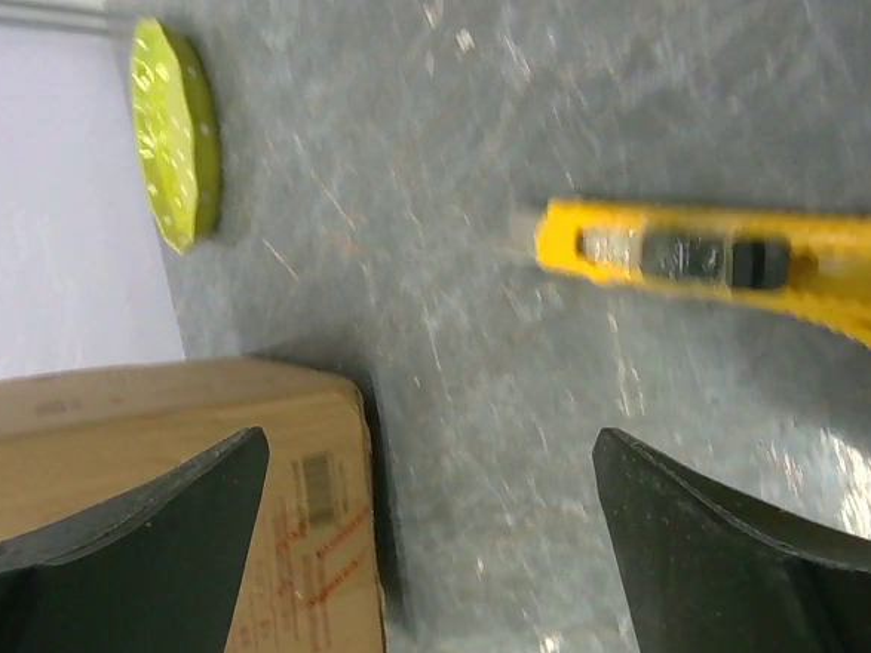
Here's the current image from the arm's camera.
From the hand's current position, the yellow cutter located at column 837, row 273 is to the right.
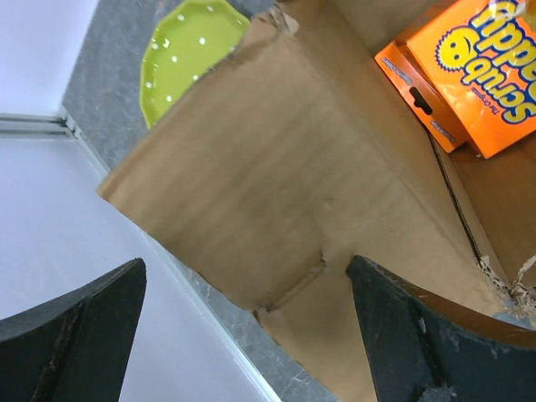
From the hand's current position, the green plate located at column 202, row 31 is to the left.
